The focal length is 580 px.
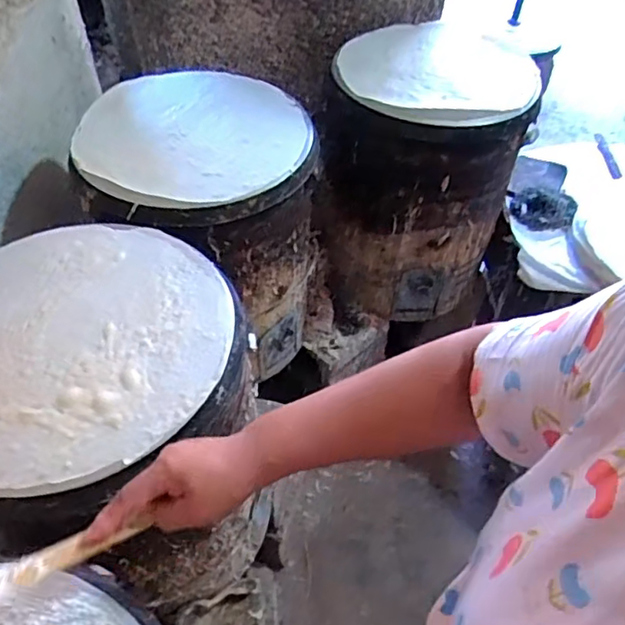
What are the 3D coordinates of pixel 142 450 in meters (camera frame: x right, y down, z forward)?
(-0.167, 0.136, 0.570)

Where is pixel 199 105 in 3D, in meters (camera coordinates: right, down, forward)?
(-0.184, -0.337, 0.943)

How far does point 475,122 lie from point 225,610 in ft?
2.865

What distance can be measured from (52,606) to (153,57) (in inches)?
49.46

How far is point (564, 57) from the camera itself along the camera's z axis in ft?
8.007

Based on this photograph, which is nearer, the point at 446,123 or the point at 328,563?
the point at 446,123

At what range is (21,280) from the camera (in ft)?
2.321

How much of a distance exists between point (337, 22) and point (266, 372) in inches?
29.87

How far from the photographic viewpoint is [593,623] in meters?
0.283

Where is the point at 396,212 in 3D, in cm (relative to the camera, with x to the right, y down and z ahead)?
(15.6, -18.6, 107.7)

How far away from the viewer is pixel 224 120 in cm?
91.6

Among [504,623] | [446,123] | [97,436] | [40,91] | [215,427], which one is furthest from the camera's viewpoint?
[40,91]

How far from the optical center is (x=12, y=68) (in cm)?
100.4

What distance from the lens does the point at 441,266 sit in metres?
1.175

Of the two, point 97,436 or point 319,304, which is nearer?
point 97,436

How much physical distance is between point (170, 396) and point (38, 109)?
29.77 inches

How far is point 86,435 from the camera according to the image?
575mm

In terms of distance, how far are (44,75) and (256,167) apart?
0.541 meters

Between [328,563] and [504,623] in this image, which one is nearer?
[504,623]

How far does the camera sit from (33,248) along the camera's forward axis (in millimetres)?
750

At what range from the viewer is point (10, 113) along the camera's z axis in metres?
0.994

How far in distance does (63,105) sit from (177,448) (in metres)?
0.947

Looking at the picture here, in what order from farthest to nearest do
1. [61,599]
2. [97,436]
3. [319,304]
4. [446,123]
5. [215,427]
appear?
[319,304], [446,123], [215,427], [97,436], [61,599]
